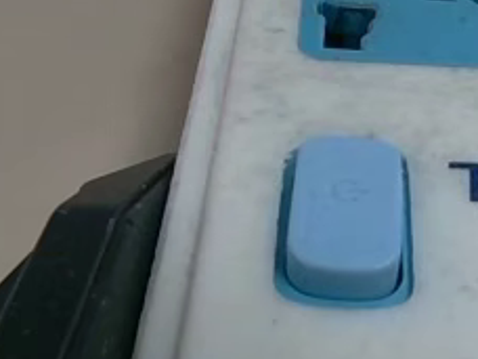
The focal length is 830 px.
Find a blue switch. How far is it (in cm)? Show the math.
Location: (344, 219)
Endpoints: (283, 217), (406, 222)
Size in the image = sqrt((406 - 283)^2 + (222 - 217)^2) = 123 px
True size ≈ 1.1 cm
Depth = focal length * true size / size in the image = 830 * 1.1 / 123 = 7.4 cm
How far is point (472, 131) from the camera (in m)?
0.091
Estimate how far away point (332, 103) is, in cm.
9.3
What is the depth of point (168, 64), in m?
0.136
